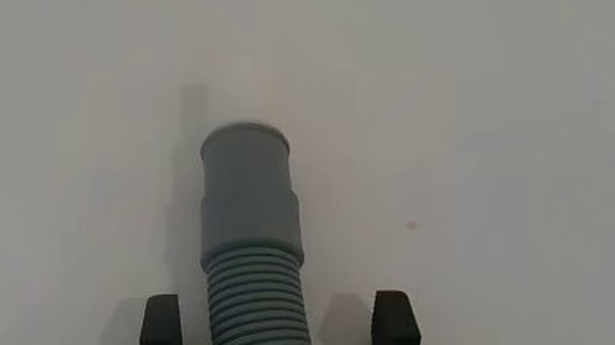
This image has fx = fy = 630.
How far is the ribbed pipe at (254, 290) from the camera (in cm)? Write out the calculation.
Real size ≈ 2.5 cm
Opposite edges: (208, 299), (302, 282)
Size in pixels = √((302 - 208)² + (299 - 282)²) = 96 px
Distance = focal length × real size / size in pixels = 630 × 2.5 / 96 = 16.4 cm
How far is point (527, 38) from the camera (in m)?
0.232
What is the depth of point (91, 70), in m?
0.242
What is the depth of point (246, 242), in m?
0.170
